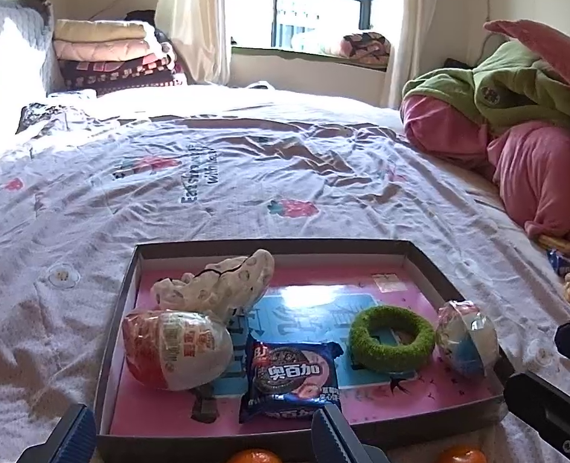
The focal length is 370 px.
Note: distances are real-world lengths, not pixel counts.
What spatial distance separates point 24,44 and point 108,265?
4.465 ft

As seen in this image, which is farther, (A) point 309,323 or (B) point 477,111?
(B) point 477,111

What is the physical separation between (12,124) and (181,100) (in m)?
0.597

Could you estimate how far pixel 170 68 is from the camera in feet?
5.862

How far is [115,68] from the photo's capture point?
162.6cm

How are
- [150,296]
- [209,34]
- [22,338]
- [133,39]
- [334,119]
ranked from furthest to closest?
[209,34]
[133,39]
[334,119]
[150,296]
[22,338]

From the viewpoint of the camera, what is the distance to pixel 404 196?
63.1 cm

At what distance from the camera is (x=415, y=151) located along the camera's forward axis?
0.977m

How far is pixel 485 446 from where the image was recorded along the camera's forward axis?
0.216 meters

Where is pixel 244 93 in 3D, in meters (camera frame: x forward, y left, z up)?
(1.527, 0.146, 0.596)

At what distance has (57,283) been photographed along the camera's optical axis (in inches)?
12.17

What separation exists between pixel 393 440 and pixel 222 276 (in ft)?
0.554

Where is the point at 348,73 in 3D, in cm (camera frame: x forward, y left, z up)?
(287.2, -56.2, 131.4)

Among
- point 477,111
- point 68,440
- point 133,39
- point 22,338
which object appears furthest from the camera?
point 133,39

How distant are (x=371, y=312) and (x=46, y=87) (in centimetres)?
162.4

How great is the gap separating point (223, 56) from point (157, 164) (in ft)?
7.148

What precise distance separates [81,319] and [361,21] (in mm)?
3894

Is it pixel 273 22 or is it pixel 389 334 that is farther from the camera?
pixel 273 22

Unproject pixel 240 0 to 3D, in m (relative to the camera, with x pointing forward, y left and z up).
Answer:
(2.982, 0.273, 2.176)

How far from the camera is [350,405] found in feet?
0.777

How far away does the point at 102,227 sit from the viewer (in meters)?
0.413

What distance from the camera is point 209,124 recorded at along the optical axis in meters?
0.894

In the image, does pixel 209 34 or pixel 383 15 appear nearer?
pixel 209 34
